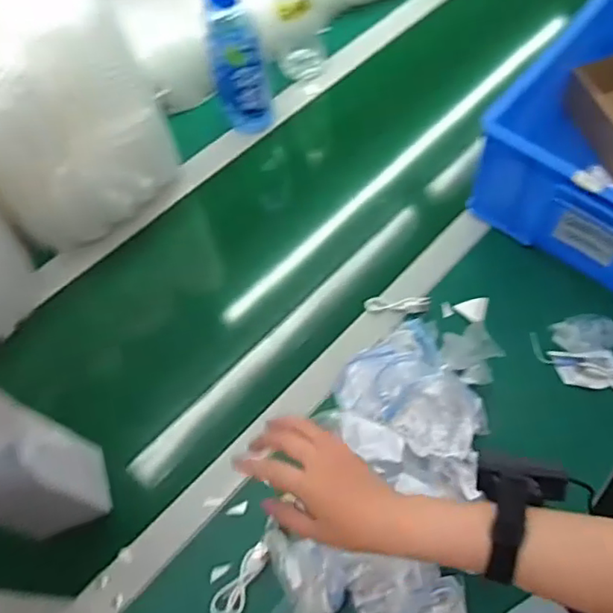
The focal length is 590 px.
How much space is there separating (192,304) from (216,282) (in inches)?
2.33

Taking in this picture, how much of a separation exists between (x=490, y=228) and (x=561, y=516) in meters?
0.439

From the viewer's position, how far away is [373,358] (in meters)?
0.679

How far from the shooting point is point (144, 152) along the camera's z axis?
0.759 meters

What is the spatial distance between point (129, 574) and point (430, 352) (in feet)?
1.252

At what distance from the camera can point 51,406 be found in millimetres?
950

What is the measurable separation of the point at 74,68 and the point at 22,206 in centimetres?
17.4

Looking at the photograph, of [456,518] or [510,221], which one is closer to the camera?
[456,518]

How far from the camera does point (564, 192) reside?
0.626 metres

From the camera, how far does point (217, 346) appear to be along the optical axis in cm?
122.0

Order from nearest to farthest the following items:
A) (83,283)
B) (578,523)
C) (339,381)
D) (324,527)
(578,523) → (324,527) → (339,381) → (83,283)

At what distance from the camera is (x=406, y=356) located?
66.7 cm

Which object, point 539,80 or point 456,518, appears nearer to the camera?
point 456,518

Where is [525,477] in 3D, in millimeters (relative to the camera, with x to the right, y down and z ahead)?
(165, 129, 419)

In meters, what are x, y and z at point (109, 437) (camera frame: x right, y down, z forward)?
(-0.333, 0.229, 1.095)

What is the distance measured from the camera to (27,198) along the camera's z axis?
2.400ft

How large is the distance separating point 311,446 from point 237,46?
1.856 ft

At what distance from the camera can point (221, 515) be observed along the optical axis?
0.633m

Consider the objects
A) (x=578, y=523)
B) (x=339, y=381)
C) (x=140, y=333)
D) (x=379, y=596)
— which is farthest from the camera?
(x=140, y=333)

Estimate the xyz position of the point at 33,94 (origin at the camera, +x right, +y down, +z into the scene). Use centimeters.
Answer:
(-26.8, -21.4, 64.7)

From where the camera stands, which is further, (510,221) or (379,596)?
(510,221)

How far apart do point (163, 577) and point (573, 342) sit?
20.07 inches

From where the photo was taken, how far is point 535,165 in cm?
62.6
